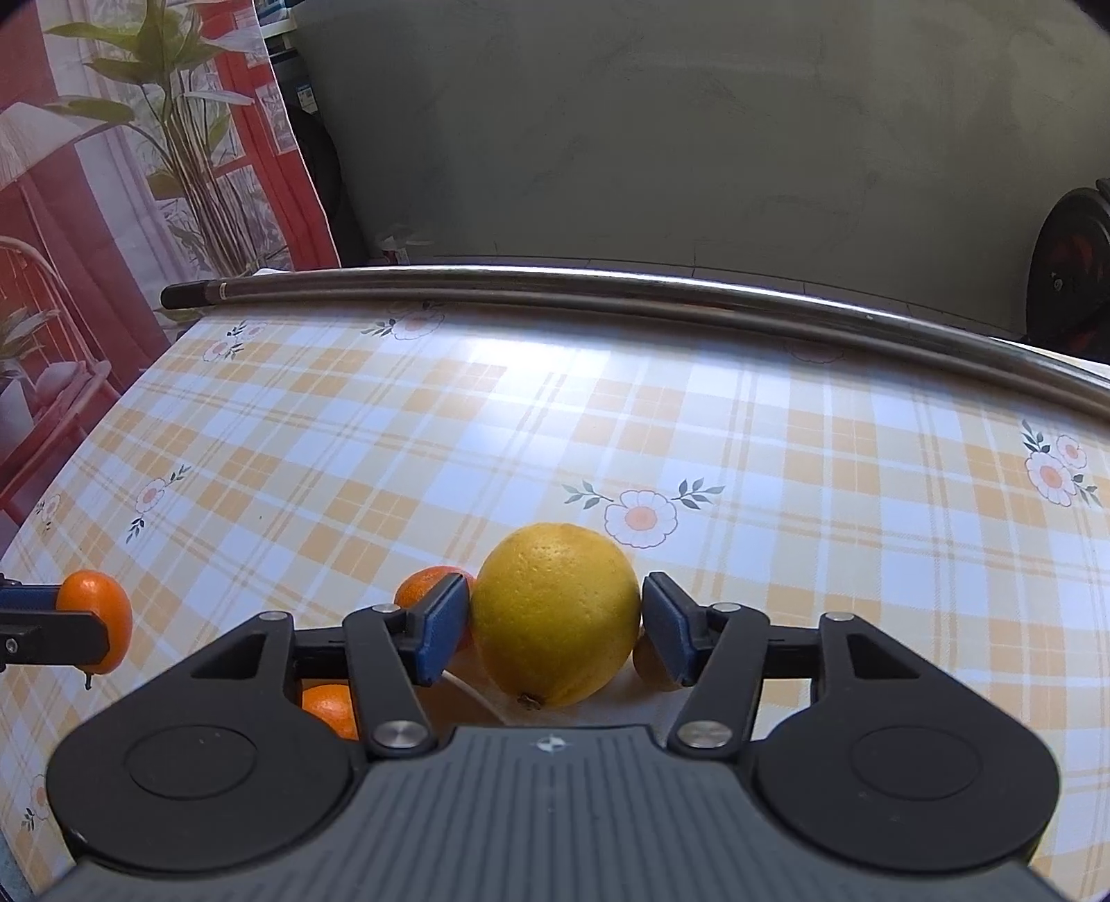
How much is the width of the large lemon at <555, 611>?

2.0 inches

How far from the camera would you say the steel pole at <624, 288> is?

12.1 inches

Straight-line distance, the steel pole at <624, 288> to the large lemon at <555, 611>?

9.2 inches

